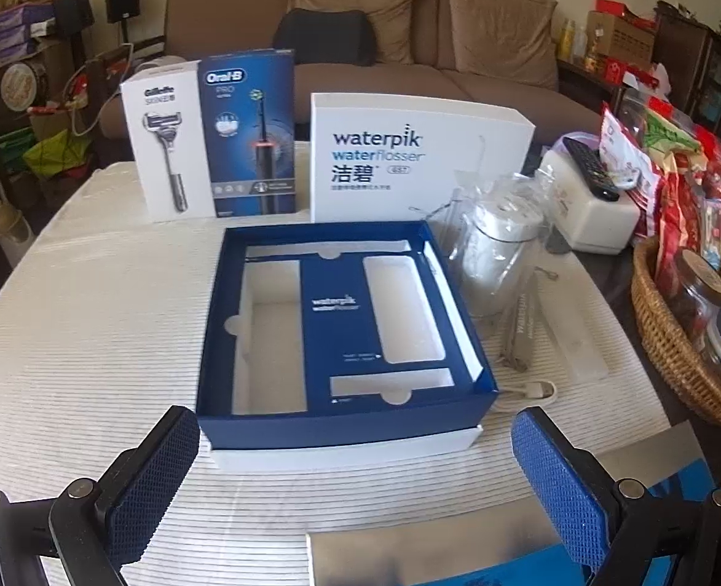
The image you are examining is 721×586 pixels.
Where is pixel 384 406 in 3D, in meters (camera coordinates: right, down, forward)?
(0.016, 0.073, 0.236)

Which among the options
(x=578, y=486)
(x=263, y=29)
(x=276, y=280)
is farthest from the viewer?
(x=263, y=29)

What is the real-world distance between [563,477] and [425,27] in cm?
174.7

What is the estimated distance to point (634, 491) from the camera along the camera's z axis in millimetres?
61

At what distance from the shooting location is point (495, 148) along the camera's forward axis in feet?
1.021

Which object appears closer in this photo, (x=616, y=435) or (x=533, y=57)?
(x=616, y=435)

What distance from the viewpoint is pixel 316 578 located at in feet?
0.547

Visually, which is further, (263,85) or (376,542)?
(263,85)

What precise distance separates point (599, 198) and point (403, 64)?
3.962 feet

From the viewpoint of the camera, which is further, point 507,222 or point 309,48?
point 309,48

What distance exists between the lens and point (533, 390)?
12.53 inches

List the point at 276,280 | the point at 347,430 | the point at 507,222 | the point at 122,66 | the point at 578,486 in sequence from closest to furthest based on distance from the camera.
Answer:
the point at 578,486 < the point at 347,430 < the point at 507,222 < the point at 276,280 < the point at 122,66

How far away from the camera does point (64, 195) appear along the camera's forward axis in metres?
1.137

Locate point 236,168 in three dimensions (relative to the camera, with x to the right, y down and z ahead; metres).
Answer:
(-0.158, -0.159, 0.445)

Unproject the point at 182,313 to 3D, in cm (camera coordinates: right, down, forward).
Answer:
(-18.8, 2.2, 36.7)

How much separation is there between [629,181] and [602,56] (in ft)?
5.825

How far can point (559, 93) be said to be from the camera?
4.670 feet

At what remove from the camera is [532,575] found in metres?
0.164

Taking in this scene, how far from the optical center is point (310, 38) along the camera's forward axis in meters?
1.175

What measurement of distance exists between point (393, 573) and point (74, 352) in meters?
0.365

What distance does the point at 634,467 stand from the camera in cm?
21.2

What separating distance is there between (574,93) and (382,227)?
1.607 m

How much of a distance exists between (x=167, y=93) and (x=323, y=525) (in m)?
0.465
